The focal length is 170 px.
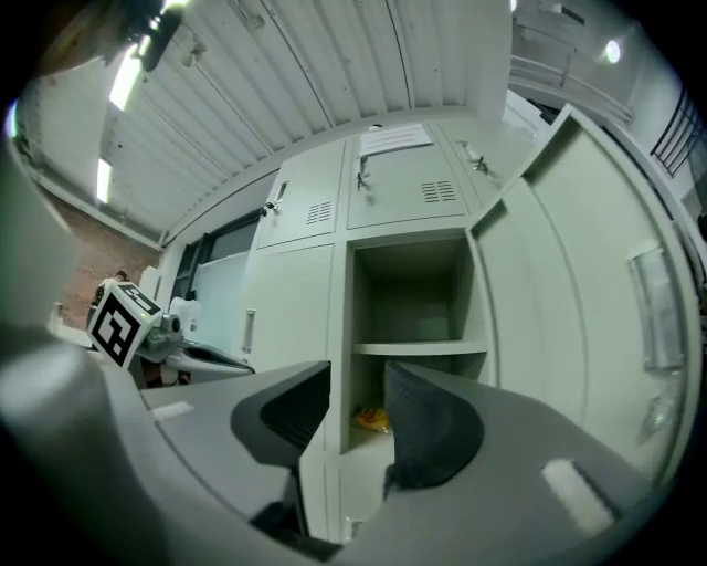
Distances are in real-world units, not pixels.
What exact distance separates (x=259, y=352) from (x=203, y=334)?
2208mm

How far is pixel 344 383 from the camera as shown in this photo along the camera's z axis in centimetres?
26.8

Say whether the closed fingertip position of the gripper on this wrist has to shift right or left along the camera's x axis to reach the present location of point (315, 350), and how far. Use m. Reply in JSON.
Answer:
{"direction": "left", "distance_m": 0.070}

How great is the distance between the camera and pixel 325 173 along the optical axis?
18.09 inches

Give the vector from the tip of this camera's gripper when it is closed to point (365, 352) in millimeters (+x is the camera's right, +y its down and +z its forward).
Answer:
(22, 75, 182)

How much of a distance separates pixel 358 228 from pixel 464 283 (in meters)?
0.29

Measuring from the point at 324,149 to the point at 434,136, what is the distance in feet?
1.25

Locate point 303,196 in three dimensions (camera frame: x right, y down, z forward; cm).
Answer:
(-15.9, -25.1, 45.3)

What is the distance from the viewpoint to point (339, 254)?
0.34 meters

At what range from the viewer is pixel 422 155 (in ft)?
1.20

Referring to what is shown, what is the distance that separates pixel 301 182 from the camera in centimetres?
48.4

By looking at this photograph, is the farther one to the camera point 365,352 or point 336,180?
point 336,180

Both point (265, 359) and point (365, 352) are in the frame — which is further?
point (265, 359)

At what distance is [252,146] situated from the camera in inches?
52.06

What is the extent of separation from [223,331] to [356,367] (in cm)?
188.4

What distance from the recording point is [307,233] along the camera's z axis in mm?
394

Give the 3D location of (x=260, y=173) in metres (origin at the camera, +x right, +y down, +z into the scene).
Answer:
(-1.047, -1.169, 1.480)

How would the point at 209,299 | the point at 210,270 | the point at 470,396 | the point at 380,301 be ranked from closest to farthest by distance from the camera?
the point at 470,396 → the point at 380,301 → the point at 209,299 → the point at 210,270

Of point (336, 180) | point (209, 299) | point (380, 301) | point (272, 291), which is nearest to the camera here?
point (272, 291)

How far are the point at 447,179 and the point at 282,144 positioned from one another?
1.85m

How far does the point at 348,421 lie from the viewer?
0.857 ft

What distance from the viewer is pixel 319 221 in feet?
1.29

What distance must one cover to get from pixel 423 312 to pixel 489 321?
41.8cm

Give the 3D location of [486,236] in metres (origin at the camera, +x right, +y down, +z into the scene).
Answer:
(0.224, -0.078, 0.242)

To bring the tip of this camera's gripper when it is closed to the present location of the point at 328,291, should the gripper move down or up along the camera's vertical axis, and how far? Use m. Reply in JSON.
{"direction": "up", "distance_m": 0.033}

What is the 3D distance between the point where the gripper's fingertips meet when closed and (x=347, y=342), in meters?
0.20

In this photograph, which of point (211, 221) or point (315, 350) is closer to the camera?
point (315, 350)
